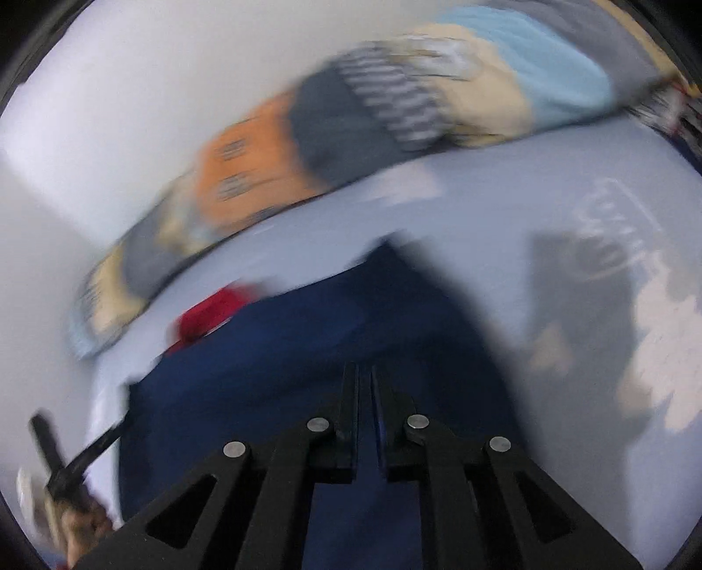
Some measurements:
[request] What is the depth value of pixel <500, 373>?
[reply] The depth is 0.165 meters.
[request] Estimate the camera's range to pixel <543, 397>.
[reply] The camera is 0.141 meters from pixel <543, 397>.
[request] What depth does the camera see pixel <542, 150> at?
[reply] The camera is 0.236 meters from pixel <542, 150>.
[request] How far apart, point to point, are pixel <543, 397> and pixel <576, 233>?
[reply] Best guess: 0.148 meters.
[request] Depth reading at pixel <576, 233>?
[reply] I'd say 0.176 meters.
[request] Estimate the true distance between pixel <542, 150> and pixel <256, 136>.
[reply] Around 0.387 meters, point to point.
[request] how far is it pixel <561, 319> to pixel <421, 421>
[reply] Looks like 0.152 meters.
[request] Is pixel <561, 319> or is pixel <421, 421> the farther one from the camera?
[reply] Pixel <561, 319> lies farther out.
